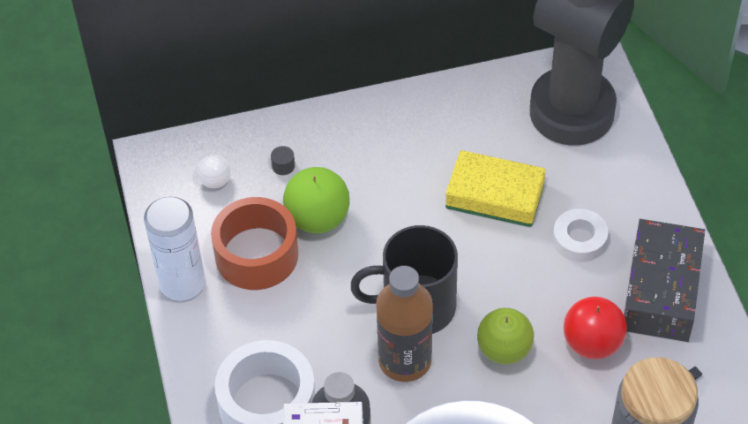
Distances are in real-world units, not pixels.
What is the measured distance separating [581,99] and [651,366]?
1.363 feet

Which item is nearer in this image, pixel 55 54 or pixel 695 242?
pixel 695 242

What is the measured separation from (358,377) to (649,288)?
33.3cm

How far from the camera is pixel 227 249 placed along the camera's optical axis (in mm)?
1887

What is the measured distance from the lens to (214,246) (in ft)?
6.008

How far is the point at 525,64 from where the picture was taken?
2.043 m

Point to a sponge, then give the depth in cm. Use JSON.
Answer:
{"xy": [495, 188], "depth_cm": 189.2}

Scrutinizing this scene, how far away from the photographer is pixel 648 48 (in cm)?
324.8

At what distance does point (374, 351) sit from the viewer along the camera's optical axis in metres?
1.802

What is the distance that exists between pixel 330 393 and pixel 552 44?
2.469 feet

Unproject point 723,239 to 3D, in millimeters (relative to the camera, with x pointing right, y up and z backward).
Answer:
(636, -51, -2971)

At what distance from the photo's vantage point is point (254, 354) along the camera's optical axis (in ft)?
5.740

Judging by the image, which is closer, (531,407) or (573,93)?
(531,407)

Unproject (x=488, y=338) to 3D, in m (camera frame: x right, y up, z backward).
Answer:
(0.123, -0.136, -1.754)

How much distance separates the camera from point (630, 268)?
1.860m

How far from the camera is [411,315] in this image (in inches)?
66.30

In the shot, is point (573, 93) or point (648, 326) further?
point (573, 93)

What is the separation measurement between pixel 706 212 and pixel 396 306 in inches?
57.31
